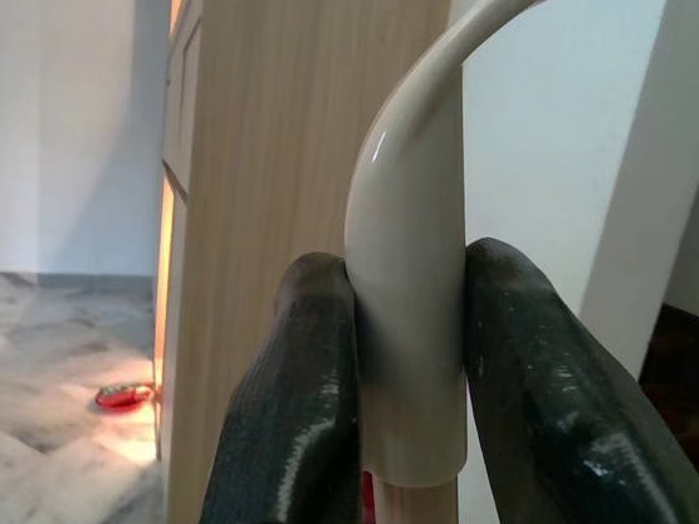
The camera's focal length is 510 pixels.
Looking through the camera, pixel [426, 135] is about 0.077 metres away.
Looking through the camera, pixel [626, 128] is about 0.569 metres away.
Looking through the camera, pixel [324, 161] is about 0.931 metres away.
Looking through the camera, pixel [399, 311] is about 0.083 metres away.
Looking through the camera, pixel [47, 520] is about 1.090 metres away.
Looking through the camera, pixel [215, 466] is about 0.061 metres away.
